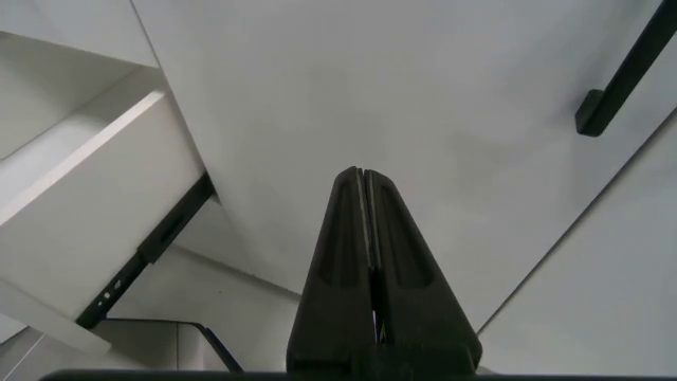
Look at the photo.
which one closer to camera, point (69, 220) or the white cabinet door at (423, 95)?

the white cabinet door at (423, 95)

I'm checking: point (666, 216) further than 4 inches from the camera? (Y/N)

Y

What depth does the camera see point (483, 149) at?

0.25 metres

